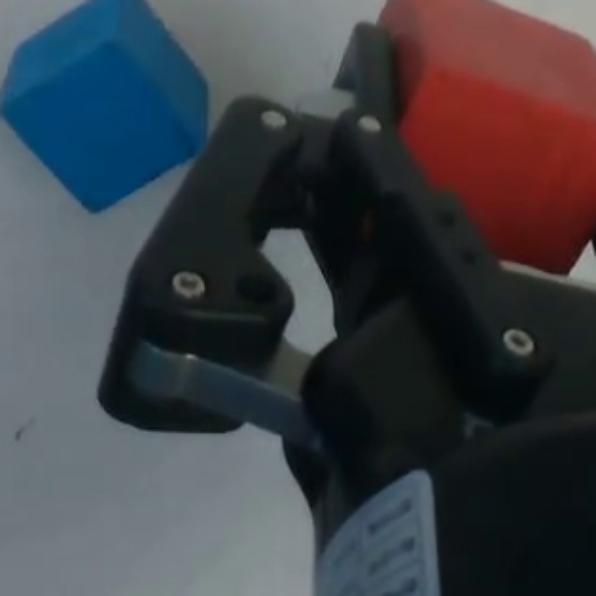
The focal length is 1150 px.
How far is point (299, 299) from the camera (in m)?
0.488
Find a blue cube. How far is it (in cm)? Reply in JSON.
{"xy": [106, 95], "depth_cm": 37.3}
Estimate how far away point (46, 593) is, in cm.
58.0
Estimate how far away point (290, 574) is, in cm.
58.7
